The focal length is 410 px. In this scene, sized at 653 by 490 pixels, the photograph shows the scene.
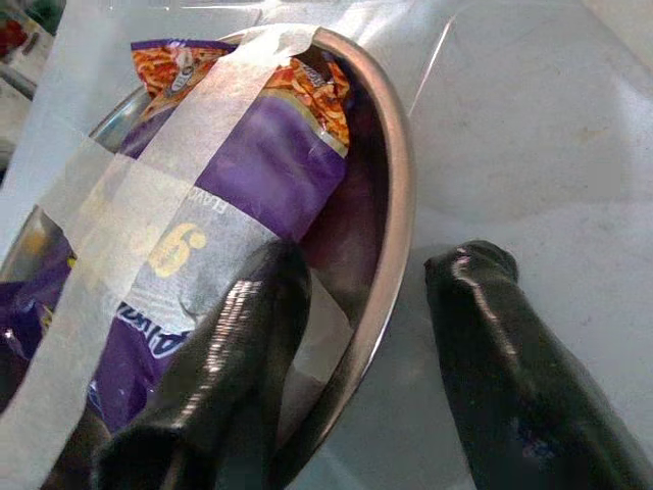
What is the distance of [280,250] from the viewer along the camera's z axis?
86 millimetres

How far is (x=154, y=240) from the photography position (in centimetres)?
10.7

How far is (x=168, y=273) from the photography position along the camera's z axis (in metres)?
0.102

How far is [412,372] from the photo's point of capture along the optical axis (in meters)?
0.094

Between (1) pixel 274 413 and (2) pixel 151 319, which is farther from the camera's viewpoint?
(2) pixel 151 319

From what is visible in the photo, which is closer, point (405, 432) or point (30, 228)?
point (405, 432)

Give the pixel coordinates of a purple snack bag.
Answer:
[255,168]

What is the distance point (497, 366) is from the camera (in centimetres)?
6.2

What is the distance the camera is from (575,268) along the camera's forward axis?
9.3 centimetres

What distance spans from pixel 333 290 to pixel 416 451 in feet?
0.138

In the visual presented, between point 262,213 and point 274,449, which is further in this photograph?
point 262,213

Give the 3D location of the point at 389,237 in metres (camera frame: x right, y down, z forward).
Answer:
(0.013, -0.001, 0.080)

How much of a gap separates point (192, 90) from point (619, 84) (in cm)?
12.2

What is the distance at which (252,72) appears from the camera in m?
0.122

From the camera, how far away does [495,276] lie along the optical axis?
0.237 ft

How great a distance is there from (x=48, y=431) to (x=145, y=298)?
0.045 m

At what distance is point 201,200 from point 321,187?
0.031 m

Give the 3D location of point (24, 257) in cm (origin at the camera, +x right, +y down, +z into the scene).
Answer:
(-13.8, 0.7, 18.8)
